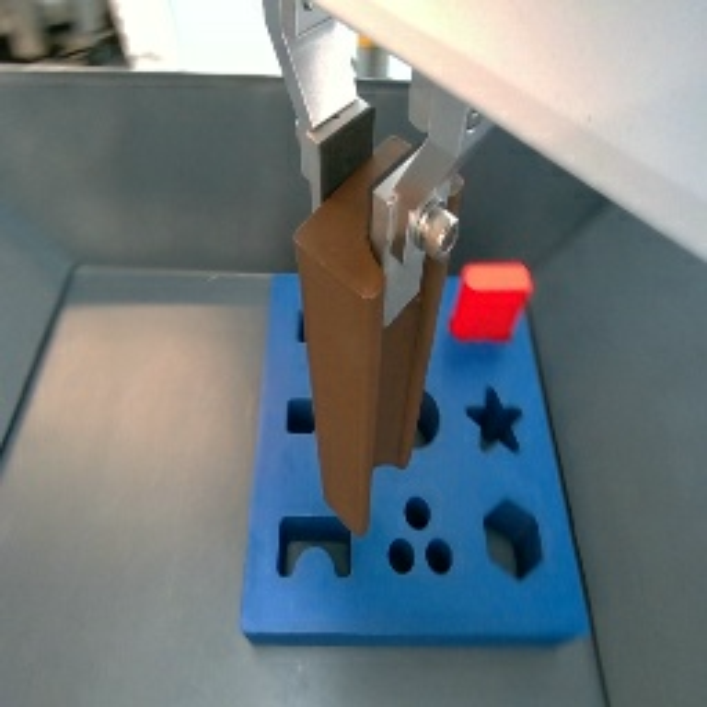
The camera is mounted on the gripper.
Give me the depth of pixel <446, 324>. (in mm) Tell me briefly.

Estimated at 383mm.

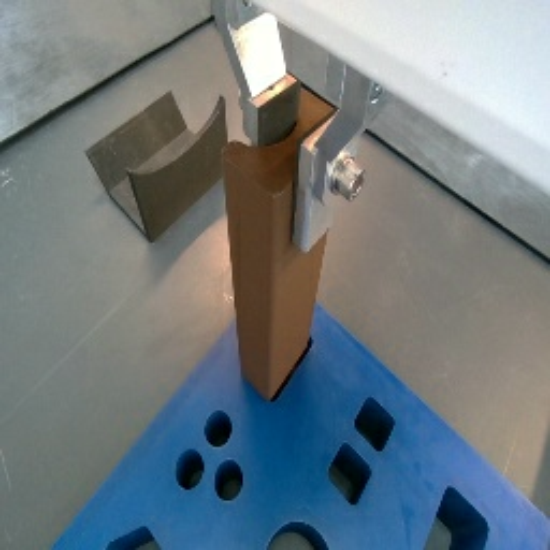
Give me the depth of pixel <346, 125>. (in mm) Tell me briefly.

Estimated at 104mm.

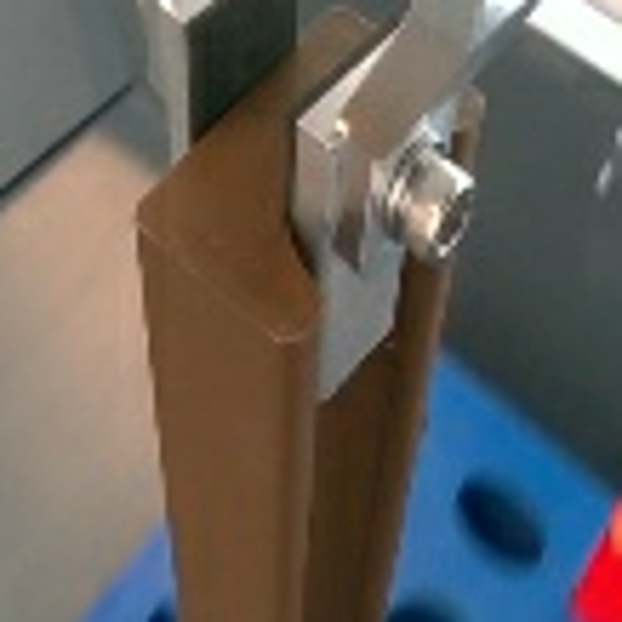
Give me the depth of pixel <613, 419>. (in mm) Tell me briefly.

Estimated at 487mm.

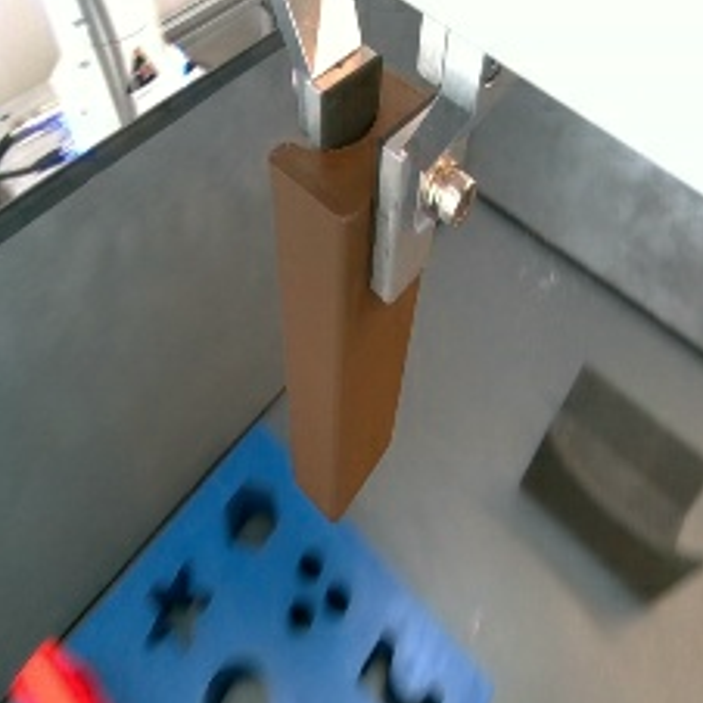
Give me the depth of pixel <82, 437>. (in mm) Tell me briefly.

Estimated at 374mm.

